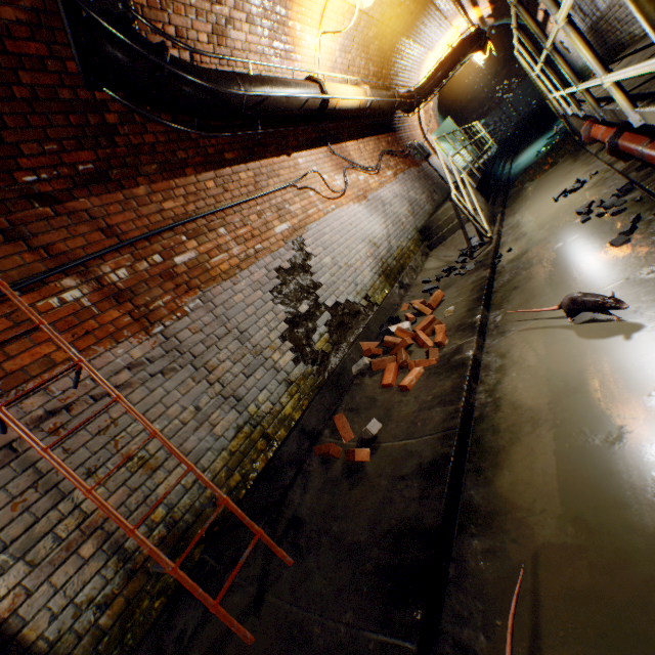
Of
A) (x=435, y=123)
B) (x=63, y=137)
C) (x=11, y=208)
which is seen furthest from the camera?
(x=435, y=123)

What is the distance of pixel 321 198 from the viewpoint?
5629 mm

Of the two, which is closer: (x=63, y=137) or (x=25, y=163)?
(x=25, y=163)

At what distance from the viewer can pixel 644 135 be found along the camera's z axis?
296 cm

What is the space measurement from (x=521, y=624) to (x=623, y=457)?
85 centimetres

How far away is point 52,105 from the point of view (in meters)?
2.66

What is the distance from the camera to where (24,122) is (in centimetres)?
251

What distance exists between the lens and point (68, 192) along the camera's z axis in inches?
108

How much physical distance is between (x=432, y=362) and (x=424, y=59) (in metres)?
12.1

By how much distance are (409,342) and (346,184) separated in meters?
3.81

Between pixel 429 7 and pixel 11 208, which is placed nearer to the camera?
pixel 11 208

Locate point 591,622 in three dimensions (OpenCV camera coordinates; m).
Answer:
(0.92, 1.03, 1.15)

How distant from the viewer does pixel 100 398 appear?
2375 millimetres

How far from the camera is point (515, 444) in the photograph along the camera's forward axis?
200 cm

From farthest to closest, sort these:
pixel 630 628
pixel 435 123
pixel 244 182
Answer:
pixel 435 123 > pixel 244 182 > pixel 630 628

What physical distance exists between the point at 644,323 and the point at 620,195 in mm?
2487

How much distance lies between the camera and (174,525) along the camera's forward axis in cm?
229

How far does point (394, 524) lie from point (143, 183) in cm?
370

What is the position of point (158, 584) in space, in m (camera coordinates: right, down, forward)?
(-1.09, 1.65, 2.10)

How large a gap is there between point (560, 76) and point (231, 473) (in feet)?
70.9

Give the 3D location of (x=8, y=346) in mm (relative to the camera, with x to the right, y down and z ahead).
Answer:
(-2124, 126, 2182)

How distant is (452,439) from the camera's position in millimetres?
2266

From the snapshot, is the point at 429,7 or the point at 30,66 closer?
the point at 30,66
